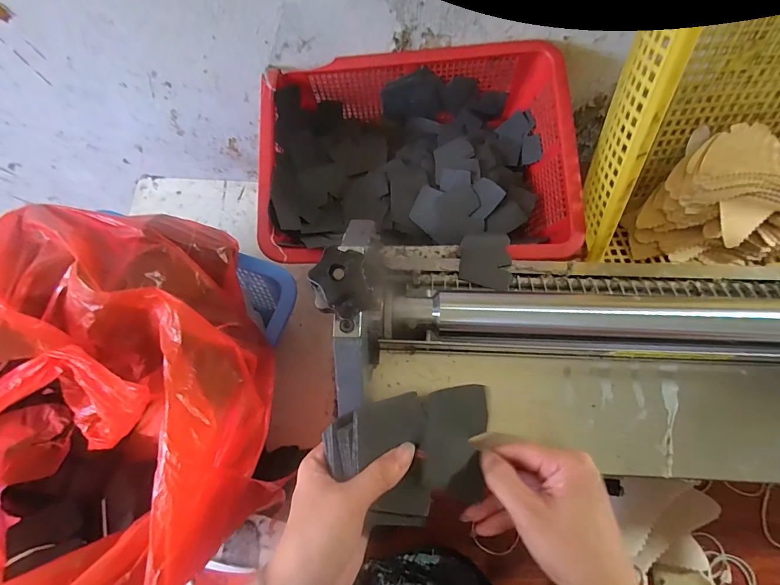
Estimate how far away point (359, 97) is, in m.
0.482
